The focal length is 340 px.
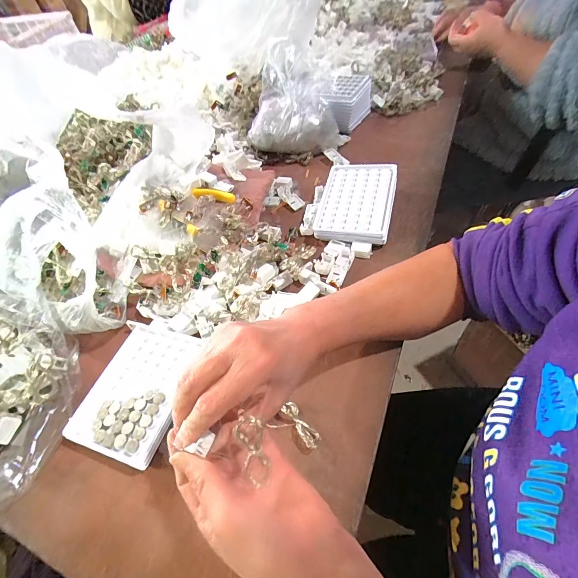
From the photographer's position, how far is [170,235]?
0.434m

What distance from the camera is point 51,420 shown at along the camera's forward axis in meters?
0.359

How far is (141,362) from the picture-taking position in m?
0.365

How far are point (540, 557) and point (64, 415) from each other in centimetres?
41.3

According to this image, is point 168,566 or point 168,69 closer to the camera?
point 168,566

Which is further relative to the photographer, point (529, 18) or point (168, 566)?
point (529, 18)

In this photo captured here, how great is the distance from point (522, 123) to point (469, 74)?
15.8cm

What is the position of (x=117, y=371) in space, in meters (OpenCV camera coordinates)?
(-0.183, 0.088, 0.362)

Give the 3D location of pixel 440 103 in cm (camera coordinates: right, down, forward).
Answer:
(28.8, -35.2, 65.2)

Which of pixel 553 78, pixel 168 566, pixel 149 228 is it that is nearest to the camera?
pixel 168 566

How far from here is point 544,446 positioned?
225 millimetres

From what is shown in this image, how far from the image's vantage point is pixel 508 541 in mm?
198

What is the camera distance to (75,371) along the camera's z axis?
391mm

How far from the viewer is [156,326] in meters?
0.398

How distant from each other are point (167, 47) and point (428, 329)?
0.902m

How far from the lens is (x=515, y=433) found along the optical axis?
0.796ft

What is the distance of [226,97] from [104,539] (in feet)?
2.331

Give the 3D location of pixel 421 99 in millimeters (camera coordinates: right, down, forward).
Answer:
(248, -355, 641)

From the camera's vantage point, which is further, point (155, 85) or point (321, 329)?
point (155, 85)

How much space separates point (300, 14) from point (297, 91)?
0.327 m

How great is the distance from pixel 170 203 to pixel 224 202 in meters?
0.078

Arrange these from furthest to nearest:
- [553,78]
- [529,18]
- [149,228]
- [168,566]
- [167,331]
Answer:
1. [529,18]
2. [553,78]
3. [149,228]
4. [167,331]
5. [168,566]

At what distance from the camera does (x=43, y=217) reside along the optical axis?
331 mm
